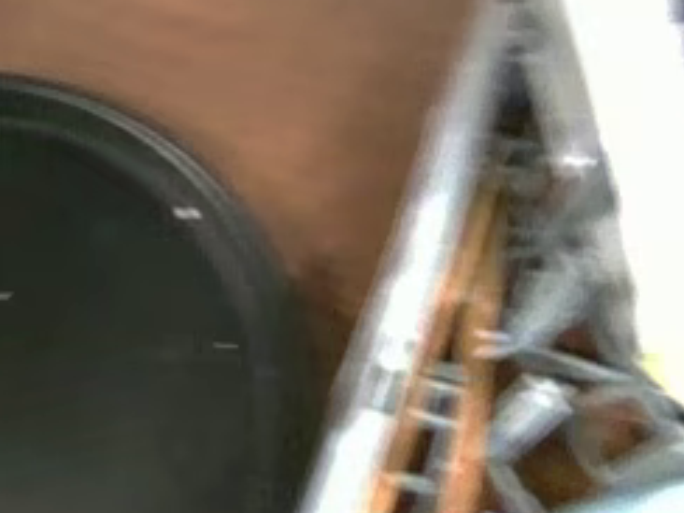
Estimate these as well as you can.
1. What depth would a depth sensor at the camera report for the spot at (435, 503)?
around 15.9in
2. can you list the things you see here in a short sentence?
there's a round black object, a brown surface, a long silvery bar, some orange-brown strips and a jumble of grey and metallic parts.
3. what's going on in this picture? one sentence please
it's a blurry close-up of a dark round object on a brown surface, next to a silvery bar and a cluttered mix of metallic and orange-brown parts.
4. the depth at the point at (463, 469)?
around 16.2in
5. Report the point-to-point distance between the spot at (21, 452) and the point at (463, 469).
around 7.8in
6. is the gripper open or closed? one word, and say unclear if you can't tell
unclear
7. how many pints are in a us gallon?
eight pints
